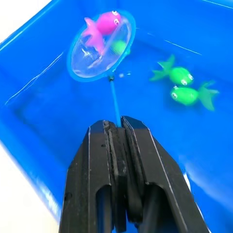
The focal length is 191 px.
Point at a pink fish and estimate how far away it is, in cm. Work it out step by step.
Position in the image: (102, 28)
Endpoints: (88, 46), (106, 13)
Size in pixels = √((106 − 88)² + (46 − 13)²) = 38 px
Real size ≈ 3.7 cm
Depth = focal length × real size ÷ size in pixels = 191 × 3.7 ÷ 38 = 18.6 cm
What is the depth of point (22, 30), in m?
0.194
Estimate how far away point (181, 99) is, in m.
0.182
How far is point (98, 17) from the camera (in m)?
0.189
